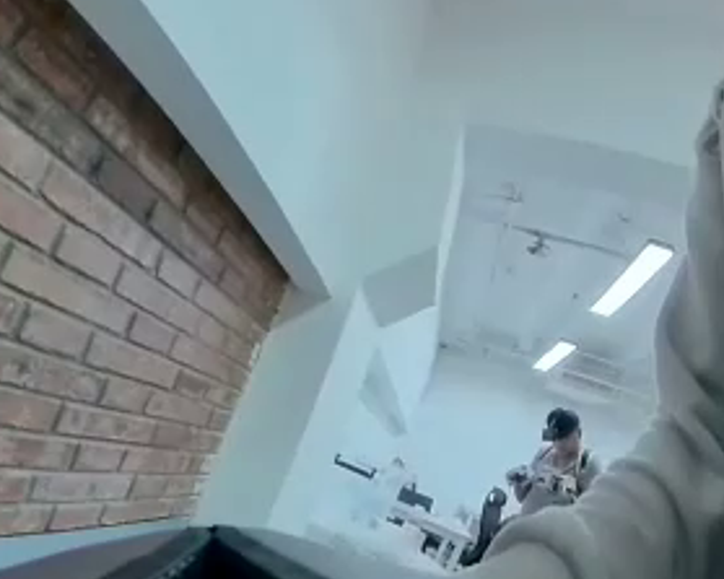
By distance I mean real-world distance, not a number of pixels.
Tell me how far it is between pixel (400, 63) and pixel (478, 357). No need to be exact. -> About 551 cm.
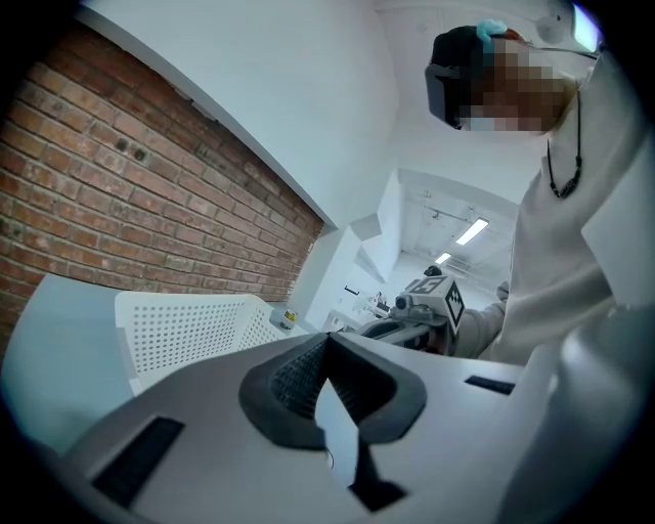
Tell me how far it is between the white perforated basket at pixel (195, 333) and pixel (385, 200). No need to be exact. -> About 136 cm.
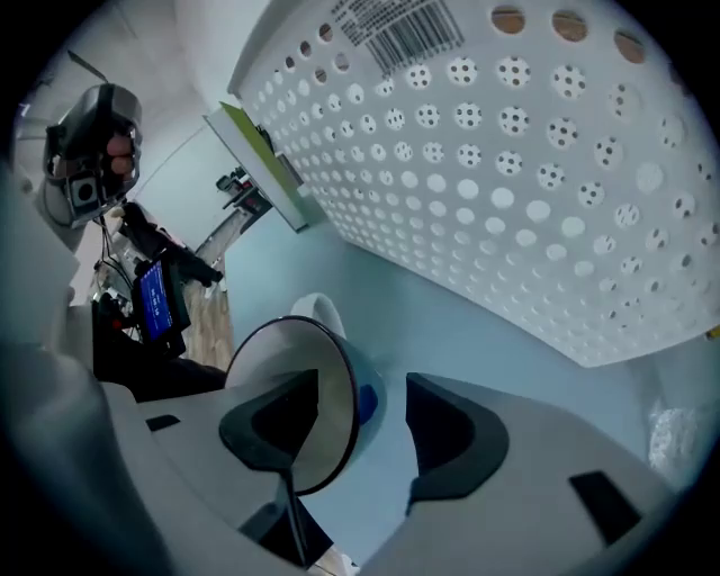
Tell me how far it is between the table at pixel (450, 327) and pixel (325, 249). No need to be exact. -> About 19 cm.
